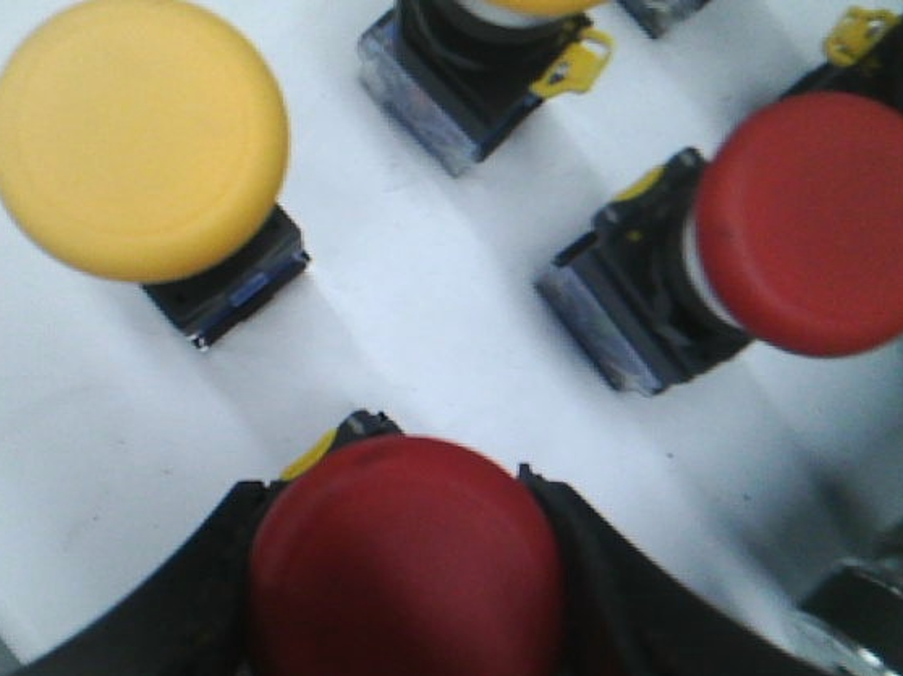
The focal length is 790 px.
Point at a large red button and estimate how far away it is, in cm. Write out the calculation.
Pixel: (405, 566)
Edge pixels: (252, 603), (563, 609)
Size in the image = sqrt((563 - 252)^2 + (609 - 603)^2) = 311 px
Actual size: about 3.7 cm
Depth = focal length * actual size / size in the image = 790 * 3.7 / 311 = 9.4 cm
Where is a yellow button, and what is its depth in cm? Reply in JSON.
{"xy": [139, 125], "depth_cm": 10.2}
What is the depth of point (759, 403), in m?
0.188
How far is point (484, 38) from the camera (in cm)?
13.3
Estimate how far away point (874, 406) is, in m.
0.190
